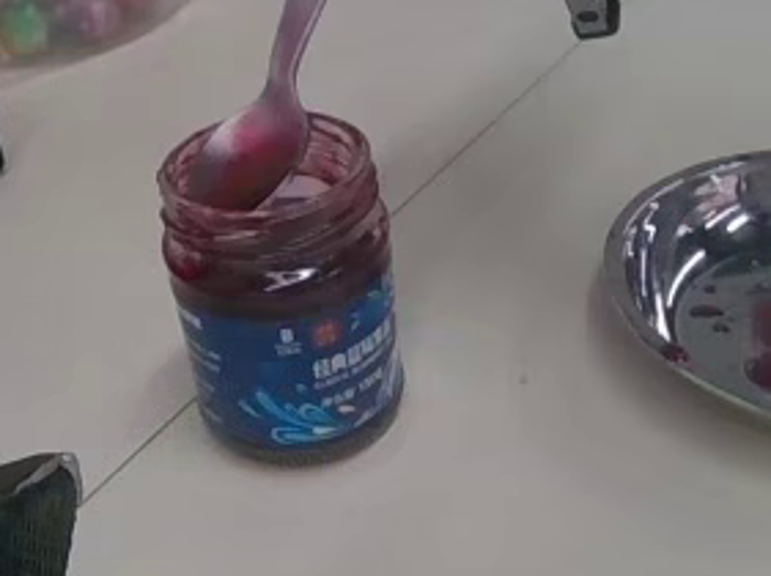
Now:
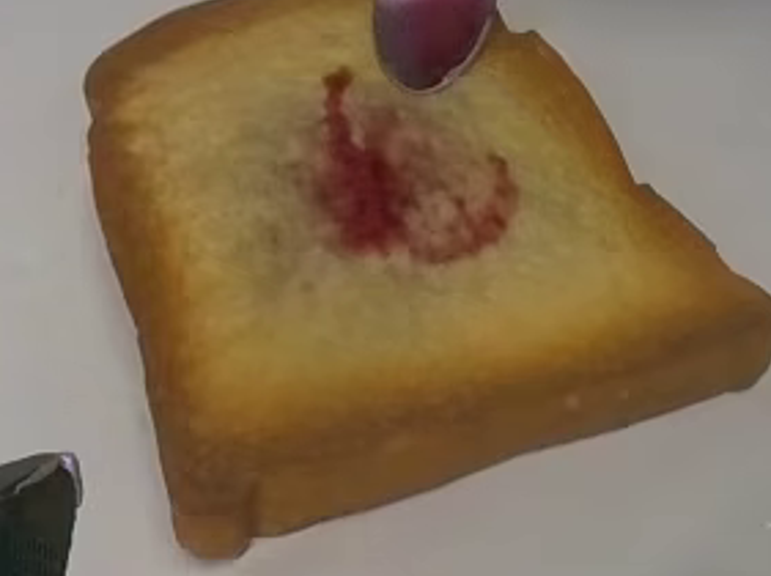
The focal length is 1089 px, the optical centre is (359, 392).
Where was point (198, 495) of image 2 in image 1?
out of view
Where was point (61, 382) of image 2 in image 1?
out of view
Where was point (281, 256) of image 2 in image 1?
out of view
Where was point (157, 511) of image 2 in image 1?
out of view
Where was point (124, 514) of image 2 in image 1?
out of view
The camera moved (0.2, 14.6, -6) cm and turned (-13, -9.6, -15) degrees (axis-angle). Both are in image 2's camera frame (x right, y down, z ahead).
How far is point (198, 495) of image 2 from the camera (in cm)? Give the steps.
In image 1: out of view, so can't triangulate
Estimated depth ≈ 17.1 cm
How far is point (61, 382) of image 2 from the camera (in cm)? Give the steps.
In image 1: out of view, so can't triangulate
Estimated depth ≈ 20.7 cm
